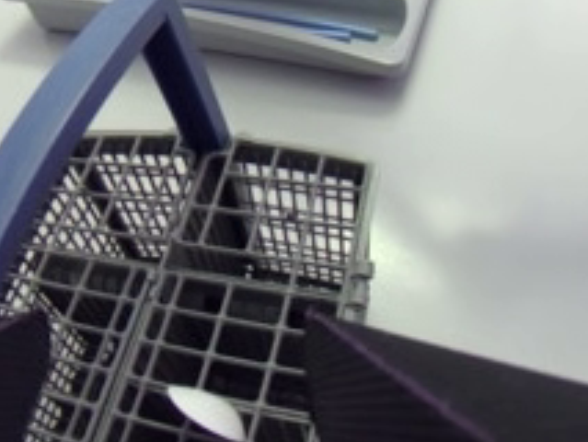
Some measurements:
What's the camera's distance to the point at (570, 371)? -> Depth: 313 mm.
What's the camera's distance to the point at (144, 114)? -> Depth: 451 mm.
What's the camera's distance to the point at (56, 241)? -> Depth: 253 mm.
